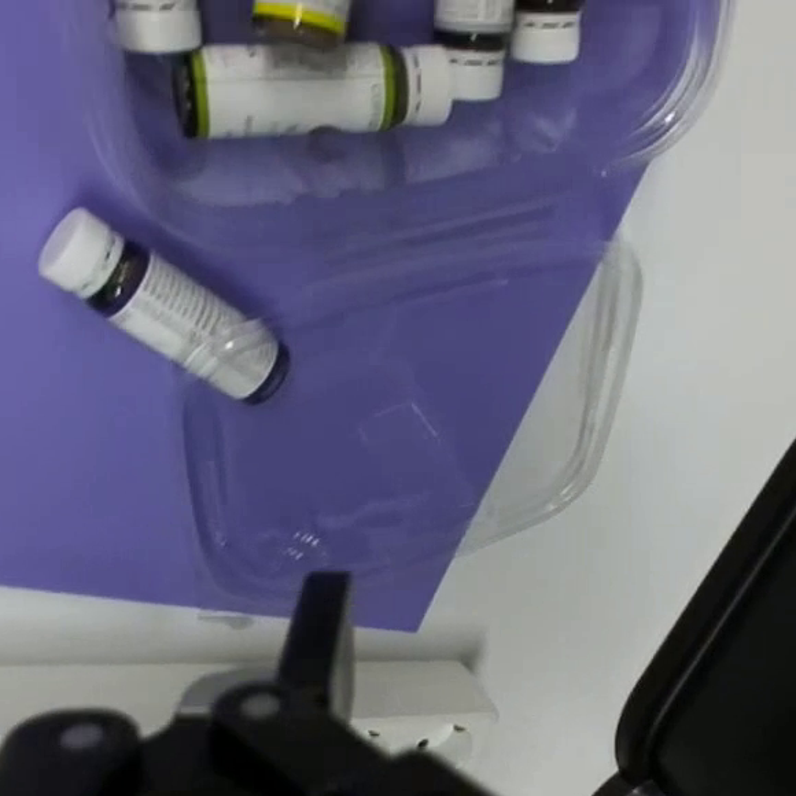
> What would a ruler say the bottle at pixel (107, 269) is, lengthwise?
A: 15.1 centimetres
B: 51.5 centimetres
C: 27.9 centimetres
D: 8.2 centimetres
D
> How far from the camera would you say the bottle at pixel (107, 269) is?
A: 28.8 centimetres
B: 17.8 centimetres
A
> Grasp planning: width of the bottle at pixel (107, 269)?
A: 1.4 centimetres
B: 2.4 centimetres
B
